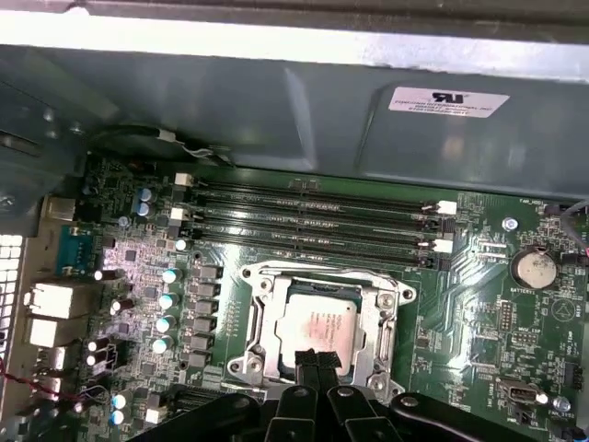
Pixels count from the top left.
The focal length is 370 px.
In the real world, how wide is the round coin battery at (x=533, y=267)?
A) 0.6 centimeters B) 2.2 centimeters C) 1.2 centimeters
B
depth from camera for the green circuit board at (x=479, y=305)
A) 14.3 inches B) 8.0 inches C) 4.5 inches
B
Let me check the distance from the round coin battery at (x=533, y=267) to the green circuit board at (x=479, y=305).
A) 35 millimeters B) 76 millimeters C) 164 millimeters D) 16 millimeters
A
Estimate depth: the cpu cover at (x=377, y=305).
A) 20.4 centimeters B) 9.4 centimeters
A
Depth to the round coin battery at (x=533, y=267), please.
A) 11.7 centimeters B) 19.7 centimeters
B
